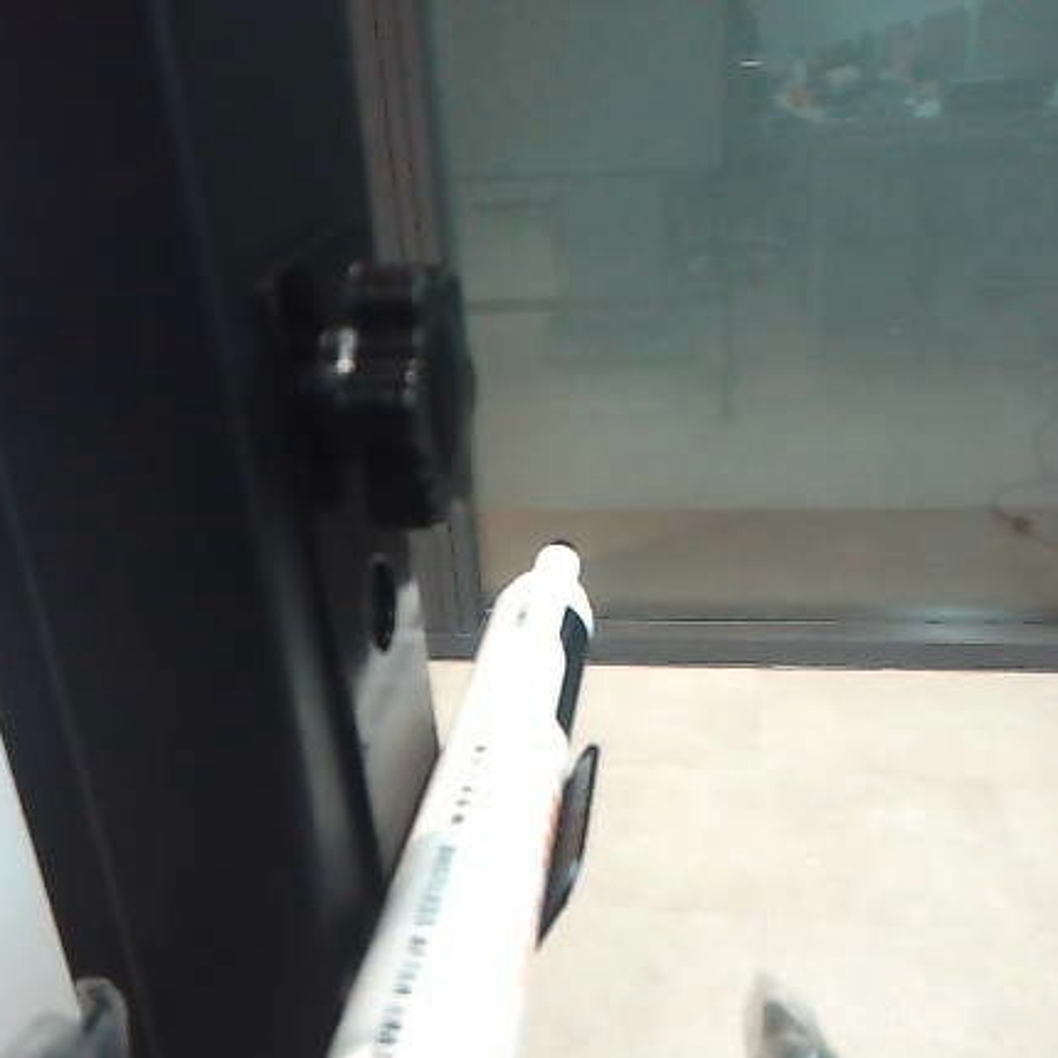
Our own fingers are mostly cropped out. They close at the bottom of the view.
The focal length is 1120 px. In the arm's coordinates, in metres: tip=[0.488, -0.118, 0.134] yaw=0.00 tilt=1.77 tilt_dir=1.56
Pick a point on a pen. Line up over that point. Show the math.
Pen: at (459, 916)
Going straight down, the gripper lands at: (439, 1024)
Gap right in the picture ≈ 0.002 m
Gap up in the picture ≈ 0.005 m
Picture right, in the arm's axes = (cos(yaw), sin(yaw)) = (cos(0.00), sin(0.00)) = (1.000, 0.000)
Picture up, in the arm's axes = (-sin(yaw), cos(yaw)) = (0.000, 1.000)
Move = gap right * picture right + gap up * picture up = 0.002 * (1.000, 0.000) + 0.005 * (0.000, 1.000) = (0.002, 0.005) m
Goal = tip + move = (0.488, -0.118) + (0.002, 0.005) = (0.490, -0.113) m
Length of the move = sqrt(0.002^2 + 0.005^2) = 0.005 m
Lined up before the move (within 0.02 m)? 0.005 < 0.02, so yes
